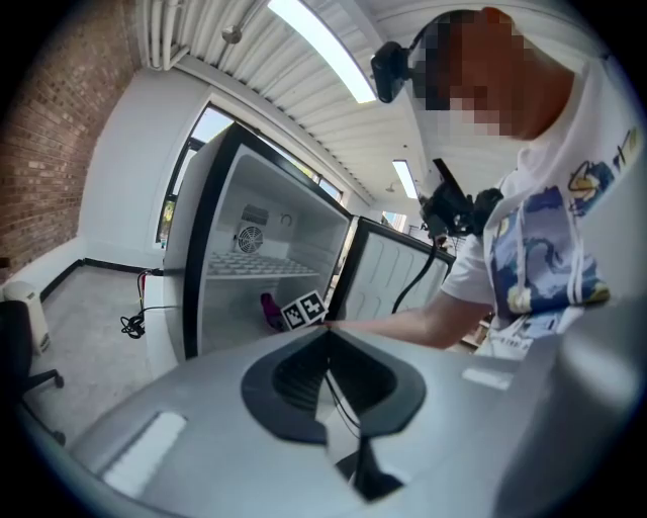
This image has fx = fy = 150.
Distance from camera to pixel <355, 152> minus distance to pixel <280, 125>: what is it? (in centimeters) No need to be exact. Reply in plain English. The front-to-back separation from pixel <280, 125> back to pixel <355, 152> is 52 centimeters.
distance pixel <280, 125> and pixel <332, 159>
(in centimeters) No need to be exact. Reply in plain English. Straight-line distance, pixel <280, 125> to pixel <332, 159>: 124 centimeters.
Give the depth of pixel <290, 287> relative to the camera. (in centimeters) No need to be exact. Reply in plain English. Pixel <290, 287> lies at roughly 53 centimeters from the camera.
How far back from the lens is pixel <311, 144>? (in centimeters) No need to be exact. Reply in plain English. Seen from the camera, pixel <311, 144> lies at a depth of 240 centimeters.
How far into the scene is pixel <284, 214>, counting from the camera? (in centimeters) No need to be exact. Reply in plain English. The distance from the camera to pixel <284, 214> is 48 centimeters.
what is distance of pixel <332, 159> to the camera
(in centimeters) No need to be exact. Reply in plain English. In this image, the depth of pixel <332, 159> is roughly 284 centimeters.
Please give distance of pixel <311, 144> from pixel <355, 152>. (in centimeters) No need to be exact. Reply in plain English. The distance from pixel <311, 144> to pixel <355, 152> is 81 centimeters.
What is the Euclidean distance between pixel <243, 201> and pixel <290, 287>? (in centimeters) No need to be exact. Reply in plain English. In the real scene, pixel <243, 201> and pixel <290, 287> are separated by 33 centimeters, point to point.
